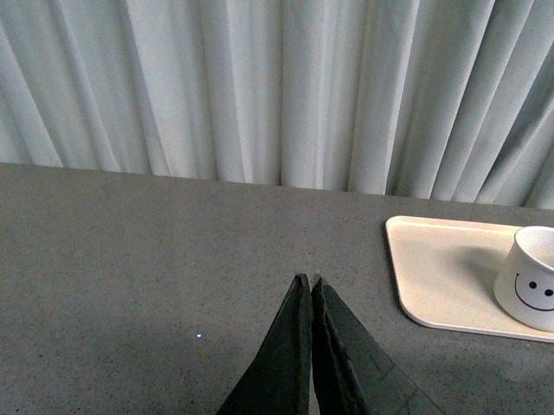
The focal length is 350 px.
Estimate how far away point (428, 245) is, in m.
0.530
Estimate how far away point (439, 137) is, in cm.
56.6
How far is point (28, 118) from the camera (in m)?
0.674
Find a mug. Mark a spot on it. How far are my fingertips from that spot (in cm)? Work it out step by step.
Where the fingertips would meet: pixel (306, 285), depth: about 10.2 cm
Mug: pixel (524, 284), depth: about 38.2 cm
Forward = object depth - fingertip depth = 38.2 - 10.2 = 28.0 cm
Right of the fingertips: about 26.8 cm
Down from the fingertips: about 6.0 cm
Total distance = sqrt(forward^2 + right^2 + down^2) = sqrt(28.0^2 + 26.8^2 + 6.0^2) = 39.2 cm
